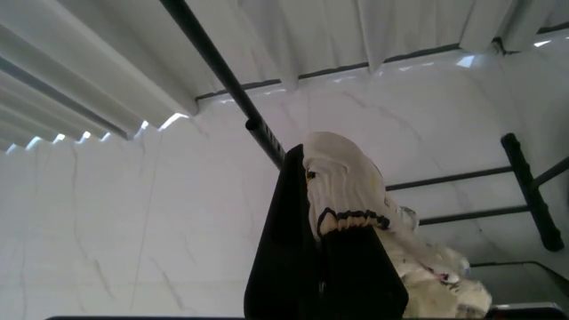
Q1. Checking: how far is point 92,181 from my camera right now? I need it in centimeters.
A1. The distance from the camera to point 92,181 is 149.6 cm.

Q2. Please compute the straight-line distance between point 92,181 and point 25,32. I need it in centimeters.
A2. Measured in 3D, the distance from point 92,181 to point 25,32 is 77.5 cm.

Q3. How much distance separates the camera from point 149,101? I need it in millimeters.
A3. In camera coordinates, point 149,101 has a depth of 1377 mm.

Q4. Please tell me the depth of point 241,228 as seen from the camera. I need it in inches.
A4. Seen from the camera, point 241,228 lies at a depth of 46.9 in.

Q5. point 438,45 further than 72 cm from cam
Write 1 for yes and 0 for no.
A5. 1

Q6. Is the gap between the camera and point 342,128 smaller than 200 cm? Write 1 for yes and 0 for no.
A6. 1

